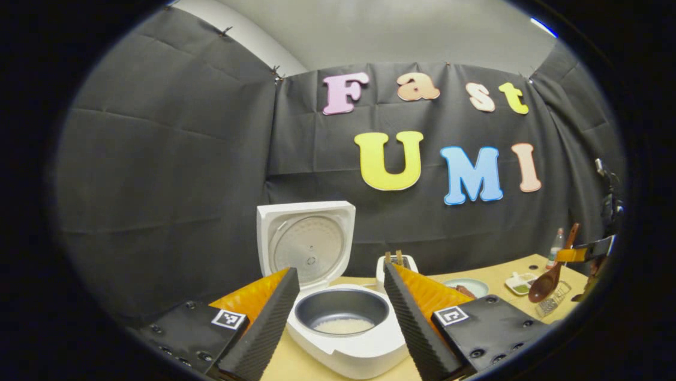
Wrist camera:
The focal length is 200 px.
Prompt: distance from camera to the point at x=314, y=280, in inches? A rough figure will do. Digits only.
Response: 18

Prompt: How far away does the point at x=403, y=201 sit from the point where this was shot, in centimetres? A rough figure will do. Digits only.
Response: 87

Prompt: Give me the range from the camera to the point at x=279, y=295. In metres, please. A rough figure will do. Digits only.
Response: 0.10

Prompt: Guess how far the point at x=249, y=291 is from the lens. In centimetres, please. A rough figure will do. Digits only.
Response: 10

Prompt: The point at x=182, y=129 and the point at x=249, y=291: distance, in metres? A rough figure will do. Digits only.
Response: 0.82

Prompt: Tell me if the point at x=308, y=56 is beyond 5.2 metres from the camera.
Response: no

